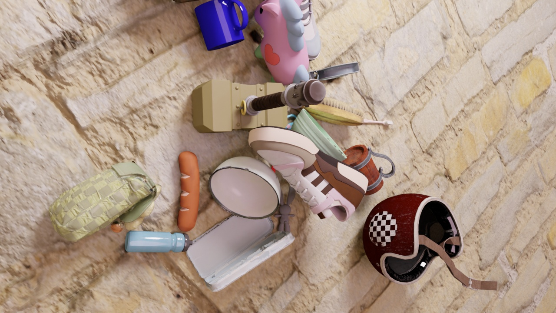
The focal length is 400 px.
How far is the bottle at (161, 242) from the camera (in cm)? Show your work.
Opposite edges: (125, 241), (190, 241)
Real size across the view ≈ 13.1 cm
Apparent size = 190 − 125 = 65 px
Distance = focal length × real size ÷ apparent size = 400 × 13.1 ÷ 65 = 80.6 cm
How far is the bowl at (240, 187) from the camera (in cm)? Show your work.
Opposite edges: (208, 187), (280, 187)
Real size across the view ≈ 15.0 cm
Apparent size = 280 − 208 = 72 px
Distance = focal length × real size ÷ apparent size = 400 × 15.0 ÷ 72 = 83.3 cm
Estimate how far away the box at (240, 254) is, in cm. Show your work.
Opposite edges: (207, 287), (290, 232)
Real size across the view ≈ 21.0 cm
Apparent size = √((290 − 207)² + (287 − 232)²) = 100 px
Distance = focal length × real size ÷ apparent size = 400 × 21.0 ÷ 100 = 84.0 cm
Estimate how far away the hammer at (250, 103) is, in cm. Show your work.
Opposite edges: (191, 99), (323, 99)
Real size across the view ≈ 24.4 cm
Apparent size = 323 − 191 = 132 px
Distance = focal length × real size ÷ apparent size = 400 × 24.4 ÷ 132 = 73.9 cm
